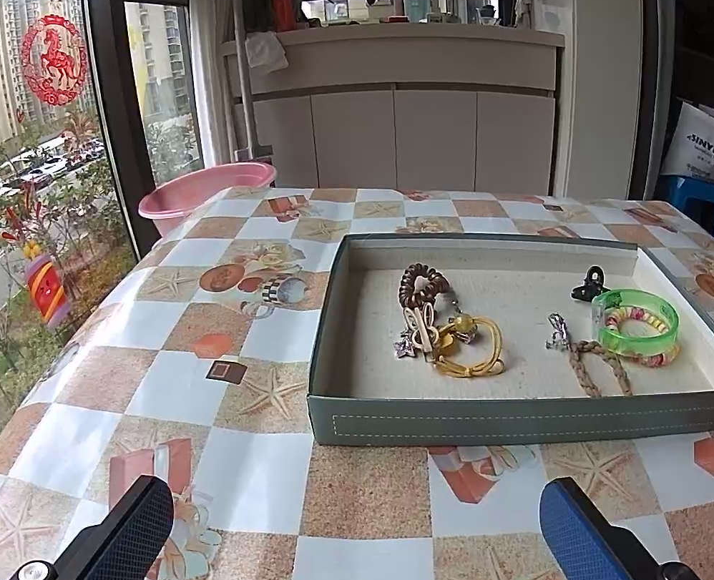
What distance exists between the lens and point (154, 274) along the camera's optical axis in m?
0.405

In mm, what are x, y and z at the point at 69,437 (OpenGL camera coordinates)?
(-183, -87, -225)

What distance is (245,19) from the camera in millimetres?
1354

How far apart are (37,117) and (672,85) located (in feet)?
6.279

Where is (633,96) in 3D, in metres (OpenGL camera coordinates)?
(0.932, 0.699, -1.196)

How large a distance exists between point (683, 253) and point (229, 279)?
50.9 cm

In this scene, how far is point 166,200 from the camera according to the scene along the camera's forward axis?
1.218m

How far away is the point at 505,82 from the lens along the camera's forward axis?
4.466ft

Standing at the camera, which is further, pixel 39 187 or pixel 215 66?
pixel 215 66

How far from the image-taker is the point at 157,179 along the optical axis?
51.35 inches

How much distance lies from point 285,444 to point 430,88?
4.737ft

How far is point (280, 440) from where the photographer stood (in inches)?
9.29

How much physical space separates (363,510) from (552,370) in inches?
6.17

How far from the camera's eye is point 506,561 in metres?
0.163

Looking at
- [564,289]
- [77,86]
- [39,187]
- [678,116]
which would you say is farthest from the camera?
[678,116]

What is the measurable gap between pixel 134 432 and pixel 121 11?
1.241 metres

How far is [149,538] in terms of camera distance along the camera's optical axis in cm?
8.4

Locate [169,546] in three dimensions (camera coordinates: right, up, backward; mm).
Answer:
(-92, -121, -173)

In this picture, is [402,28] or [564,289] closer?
[564,289]

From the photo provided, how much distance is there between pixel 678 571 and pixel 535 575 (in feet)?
0.407

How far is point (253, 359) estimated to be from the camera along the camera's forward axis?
299 millimetres

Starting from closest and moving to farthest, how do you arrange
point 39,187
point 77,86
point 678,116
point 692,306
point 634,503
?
point 634,503 → point 692,306 → point 39,187 → point 77,86 → point 678,116

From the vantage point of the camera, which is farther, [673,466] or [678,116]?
[678,116]
